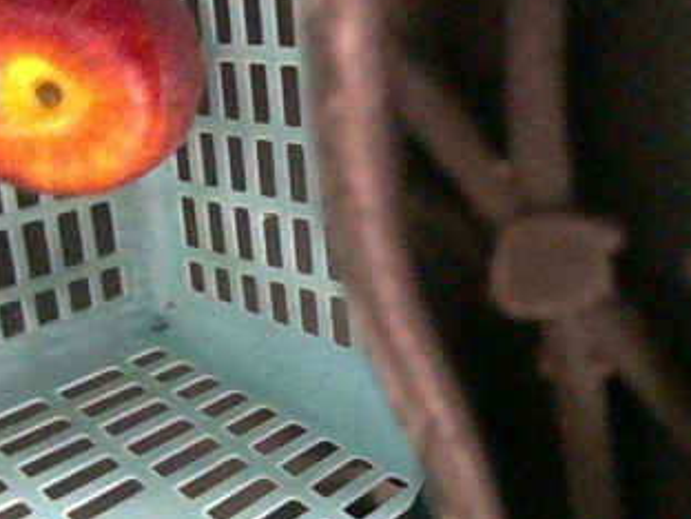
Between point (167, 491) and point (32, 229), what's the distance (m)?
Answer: 0.108m
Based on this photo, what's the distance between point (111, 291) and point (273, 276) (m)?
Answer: 0.076m
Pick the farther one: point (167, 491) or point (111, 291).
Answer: point (111, 291)
